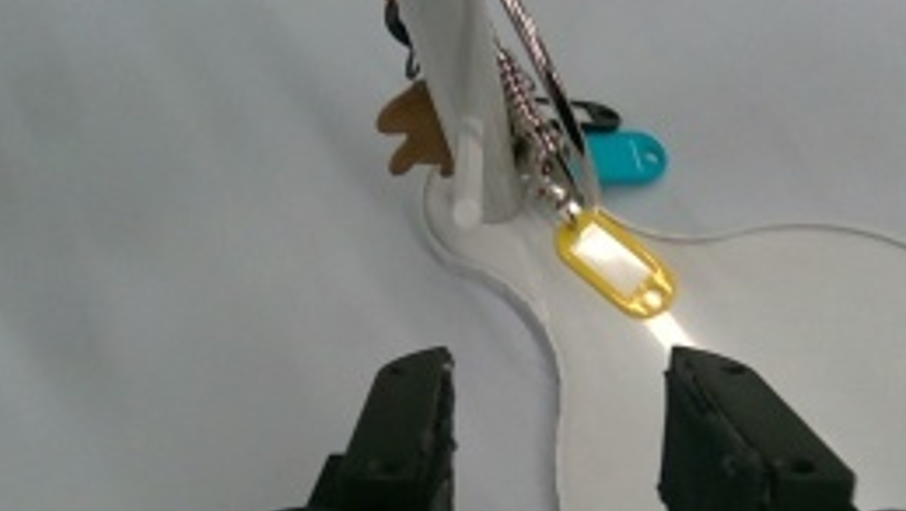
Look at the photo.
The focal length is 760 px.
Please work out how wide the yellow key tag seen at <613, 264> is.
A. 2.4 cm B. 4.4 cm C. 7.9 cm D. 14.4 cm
A
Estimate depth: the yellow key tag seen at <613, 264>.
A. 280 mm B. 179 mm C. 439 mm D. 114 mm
A
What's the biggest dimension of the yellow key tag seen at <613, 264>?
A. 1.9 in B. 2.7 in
A
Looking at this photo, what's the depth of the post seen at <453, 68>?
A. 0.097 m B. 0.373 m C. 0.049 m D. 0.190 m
D
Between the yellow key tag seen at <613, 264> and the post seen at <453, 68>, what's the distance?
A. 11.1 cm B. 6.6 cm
A
